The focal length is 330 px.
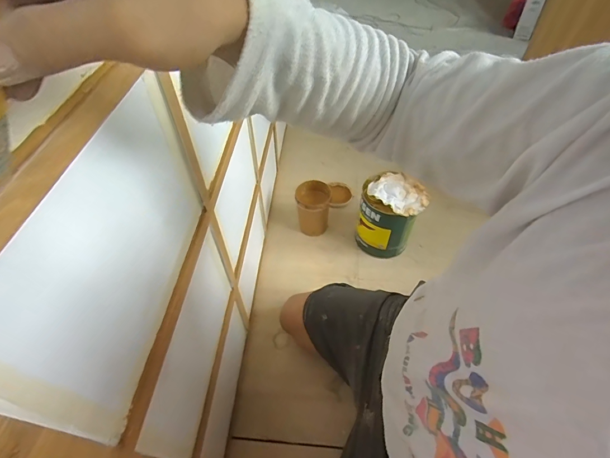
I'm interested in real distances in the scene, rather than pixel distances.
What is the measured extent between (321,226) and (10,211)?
895 millimetres

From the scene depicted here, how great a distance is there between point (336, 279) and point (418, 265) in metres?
0.248

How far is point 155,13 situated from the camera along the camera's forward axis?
0.421 feet

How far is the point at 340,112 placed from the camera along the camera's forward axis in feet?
0.896

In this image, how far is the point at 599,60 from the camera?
0.186 m

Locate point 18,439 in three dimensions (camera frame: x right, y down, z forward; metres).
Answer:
(-0.160, 0.117, 0.184)

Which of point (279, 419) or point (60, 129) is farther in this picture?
point (279, 419)

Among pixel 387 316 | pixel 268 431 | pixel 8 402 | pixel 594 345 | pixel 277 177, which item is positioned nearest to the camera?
pixel 594 345

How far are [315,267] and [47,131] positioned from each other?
32.20 inches

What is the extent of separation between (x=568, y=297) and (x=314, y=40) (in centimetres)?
21.4

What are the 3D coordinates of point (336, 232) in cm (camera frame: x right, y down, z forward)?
(10.3, 1.1, 106.0)

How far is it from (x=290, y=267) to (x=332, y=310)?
12.35 inches

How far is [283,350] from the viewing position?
2.698 ft

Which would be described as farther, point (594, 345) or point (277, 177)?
point (277, 177)

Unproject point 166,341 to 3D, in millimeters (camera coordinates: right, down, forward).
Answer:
(-162, 131, 386)

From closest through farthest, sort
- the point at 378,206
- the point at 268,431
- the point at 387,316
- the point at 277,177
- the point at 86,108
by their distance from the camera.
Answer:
the point at 86,108, the point at 387,316, the point at 268,431, the point at 378,206, the point at 277,177

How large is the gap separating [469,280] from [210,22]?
273mm

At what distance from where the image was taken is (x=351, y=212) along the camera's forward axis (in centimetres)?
112.7

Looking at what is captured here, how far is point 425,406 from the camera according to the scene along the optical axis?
33.4cm

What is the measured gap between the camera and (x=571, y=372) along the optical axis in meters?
0.173

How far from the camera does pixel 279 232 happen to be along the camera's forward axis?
1029 millimetres

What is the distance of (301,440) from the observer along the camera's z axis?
705 millimetres

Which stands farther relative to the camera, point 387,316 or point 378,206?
point 378,206
